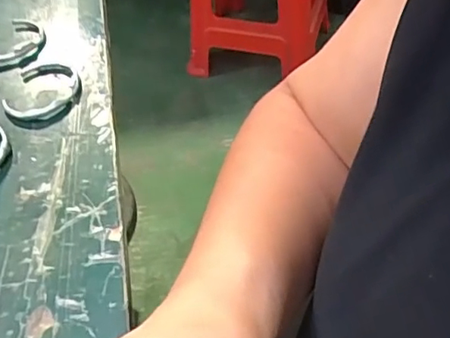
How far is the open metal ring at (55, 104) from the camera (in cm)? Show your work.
Edge pixels: (2, 108), (80, 78)
Physical size: about 6.7 cm
Size in pixels = sqrt((80 - 2)^2 + (108 - 78)^2) = 84 px
Focal length: about 530 px
Distance = focal length * physical size / size in pixels = 530 * 6.7 / 84 = 42.3 cm
